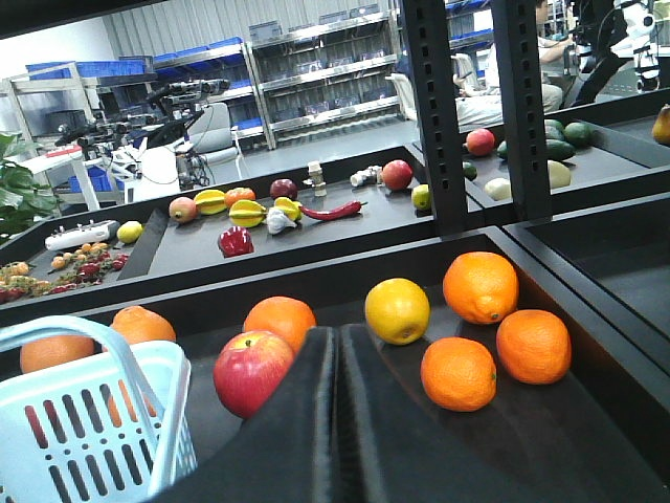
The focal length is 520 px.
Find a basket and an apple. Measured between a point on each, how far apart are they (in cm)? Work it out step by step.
Basket: at (77, 456), depth ≈ 48.7 cm
Apple: at (254, 361), depth ≈ 57.3 cm
Gap in the image plane ≈ 16.5 cm
Depth gap = 57.3 - 48.7 = 8.6 cm
Total distance = sqrt(gap in the image plane^2 + depth gap^2) = sqrt(16.5^2 + 8.6^2) = 18.6 cm
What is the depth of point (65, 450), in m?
0.488
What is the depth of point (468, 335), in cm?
66.8
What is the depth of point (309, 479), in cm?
6.2
